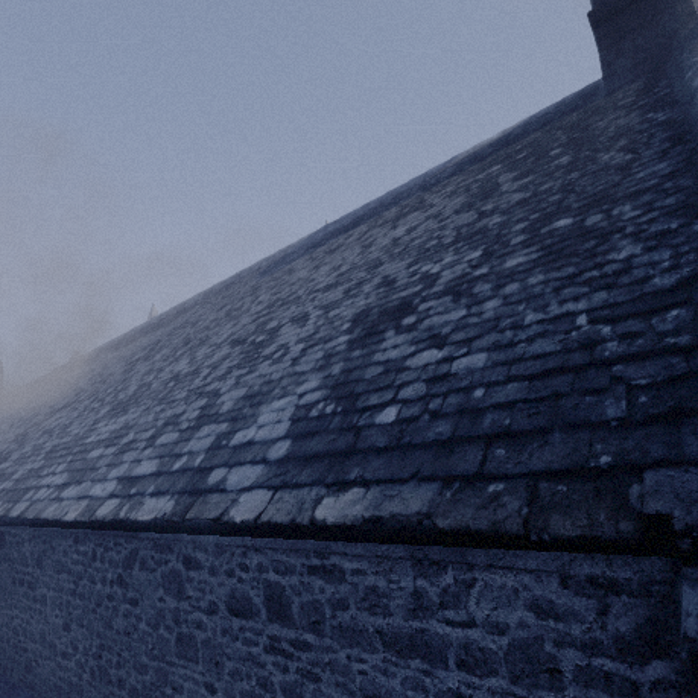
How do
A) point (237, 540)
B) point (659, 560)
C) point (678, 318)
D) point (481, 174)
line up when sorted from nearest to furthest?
1. point (659, 560)
2. point (678, 318)
3. point (237, 540)
4. point (481, 174)

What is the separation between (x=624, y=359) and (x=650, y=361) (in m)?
0.16

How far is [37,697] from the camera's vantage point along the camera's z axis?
7.94 meters

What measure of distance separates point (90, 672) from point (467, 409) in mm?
6613

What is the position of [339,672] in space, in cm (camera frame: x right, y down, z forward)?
(-7, 249, 374)

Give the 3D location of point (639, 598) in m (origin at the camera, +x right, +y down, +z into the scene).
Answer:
(1.47, 1.26, 2.45)

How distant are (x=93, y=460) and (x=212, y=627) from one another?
487cm

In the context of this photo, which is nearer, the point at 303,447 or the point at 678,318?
the point at 678,318

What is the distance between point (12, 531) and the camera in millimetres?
9167

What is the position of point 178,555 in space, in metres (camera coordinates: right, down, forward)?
(-1.85, 2.26, 5.32)

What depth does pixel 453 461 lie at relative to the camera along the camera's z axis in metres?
3.39

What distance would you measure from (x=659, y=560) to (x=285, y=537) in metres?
2.64

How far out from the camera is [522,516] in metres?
2.71

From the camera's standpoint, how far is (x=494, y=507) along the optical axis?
2.86m

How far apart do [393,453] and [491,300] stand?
1942mm

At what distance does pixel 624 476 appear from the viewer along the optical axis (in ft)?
8.38

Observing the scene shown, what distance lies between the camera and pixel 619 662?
2498 mm

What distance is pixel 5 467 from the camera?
12.6 metres

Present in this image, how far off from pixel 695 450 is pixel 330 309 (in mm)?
5479

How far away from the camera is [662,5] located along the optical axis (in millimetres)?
7337

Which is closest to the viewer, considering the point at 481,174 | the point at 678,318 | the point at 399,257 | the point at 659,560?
the point at 659,560

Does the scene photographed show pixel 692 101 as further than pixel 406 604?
Yes

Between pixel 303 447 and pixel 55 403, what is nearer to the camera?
pixel 303 447
